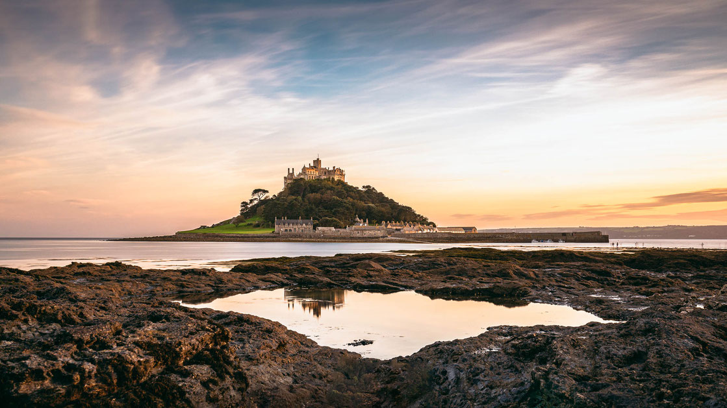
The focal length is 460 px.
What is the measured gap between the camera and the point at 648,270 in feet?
86.6

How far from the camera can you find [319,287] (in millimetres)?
20734

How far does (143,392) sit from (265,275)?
17.3 m

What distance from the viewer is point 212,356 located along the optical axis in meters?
6.42

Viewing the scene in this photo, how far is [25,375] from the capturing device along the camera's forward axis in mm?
5199

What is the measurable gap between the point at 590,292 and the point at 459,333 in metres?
8.82

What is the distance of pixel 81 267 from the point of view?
73.8ft

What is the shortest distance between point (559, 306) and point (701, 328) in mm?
8177

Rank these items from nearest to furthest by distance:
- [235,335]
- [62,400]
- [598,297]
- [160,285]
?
[62,400]
[235,335]
[598,297]
[160,285]

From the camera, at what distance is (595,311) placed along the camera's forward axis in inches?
534

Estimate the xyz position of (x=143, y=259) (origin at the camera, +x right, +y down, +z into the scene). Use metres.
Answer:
(-22.47, 5.65, 47.47)

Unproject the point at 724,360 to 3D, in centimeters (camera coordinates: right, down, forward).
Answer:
(463, 202, 596)

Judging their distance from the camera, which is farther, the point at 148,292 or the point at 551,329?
the point at 148,292

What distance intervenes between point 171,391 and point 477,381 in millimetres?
3845

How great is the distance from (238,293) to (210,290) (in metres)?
1.30

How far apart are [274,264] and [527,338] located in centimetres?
1946

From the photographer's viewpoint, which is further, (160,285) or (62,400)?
(160,285)

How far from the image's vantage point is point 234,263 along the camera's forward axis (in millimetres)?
38375

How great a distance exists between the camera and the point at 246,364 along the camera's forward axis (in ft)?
21.9

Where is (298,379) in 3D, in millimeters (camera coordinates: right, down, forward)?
(-933, 2529, 6664)

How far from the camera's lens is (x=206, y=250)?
77.8 meters

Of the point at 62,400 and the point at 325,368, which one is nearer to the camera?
the point at 62,400

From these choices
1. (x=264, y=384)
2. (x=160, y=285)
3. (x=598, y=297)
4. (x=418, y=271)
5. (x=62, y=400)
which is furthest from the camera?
(x=418, y=271)
